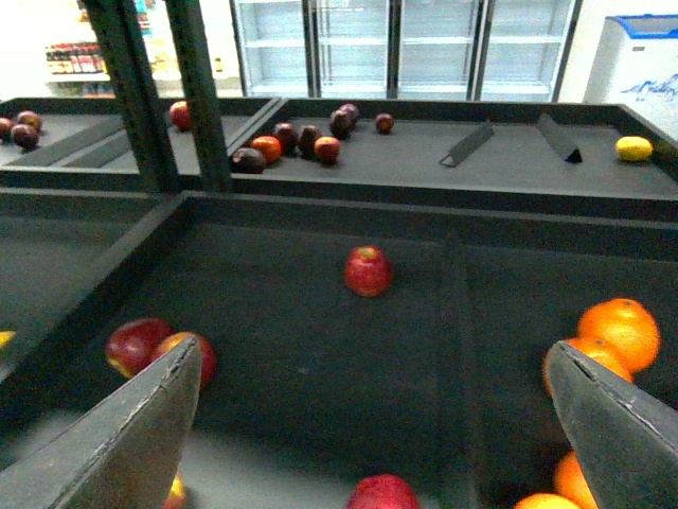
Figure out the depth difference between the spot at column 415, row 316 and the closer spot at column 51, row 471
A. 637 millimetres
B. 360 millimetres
A. 637 millimetres
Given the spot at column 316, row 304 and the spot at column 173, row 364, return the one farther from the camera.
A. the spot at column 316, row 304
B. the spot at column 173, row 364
A. the spot at column 316, row 304
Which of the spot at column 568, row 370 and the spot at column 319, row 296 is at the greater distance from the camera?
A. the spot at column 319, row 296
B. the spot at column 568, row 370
A. the spot at column 319, row 296
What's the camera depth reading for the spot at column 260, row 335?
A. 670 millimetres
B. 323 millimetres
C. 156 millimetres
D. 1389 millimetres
A. 670 millimetres
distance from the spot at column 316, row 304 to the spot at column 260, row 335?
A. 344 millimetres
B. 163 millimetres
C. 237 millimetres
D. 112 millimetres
D. 112 millimetres
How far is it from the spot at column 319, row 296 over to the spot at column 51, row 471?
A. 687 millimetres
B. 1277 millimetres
A. 687 millimetres
